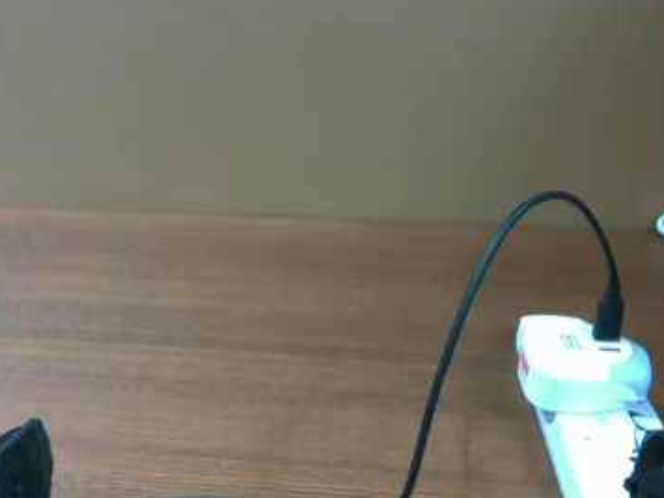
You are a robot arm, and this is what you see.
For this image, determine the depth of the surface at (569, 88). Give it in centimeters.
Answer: 58.0 centimeters
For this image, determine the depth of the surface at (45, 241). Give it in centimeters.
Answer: 58.6 centimeters
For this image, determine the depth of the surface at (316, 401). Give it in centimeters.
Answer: 38.6 centimeters
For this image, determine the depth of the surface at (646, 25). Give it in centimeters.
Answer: 55.0 centimeters
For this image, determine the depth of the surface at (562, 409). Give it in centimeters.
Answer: 33.9 centimeters
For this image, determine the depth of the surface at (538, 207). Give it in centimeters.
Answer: 63.7 centimeters
